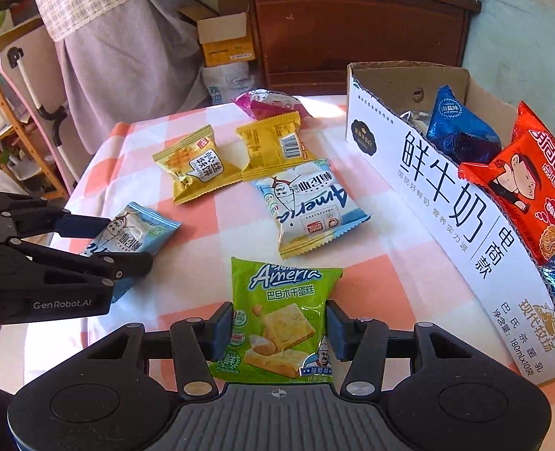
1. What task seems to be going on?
packing or unpacking snack packets
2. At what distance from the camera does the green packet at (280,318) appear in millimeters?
131 millimetres
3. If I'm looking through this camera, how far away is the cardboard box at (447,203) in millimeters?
160 millimetres
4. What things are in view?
snack packets, an open cardboard box, black grippers, a checked tabletop, grey fabric
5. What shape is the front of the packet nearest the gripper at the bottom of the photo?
roughly rectangular
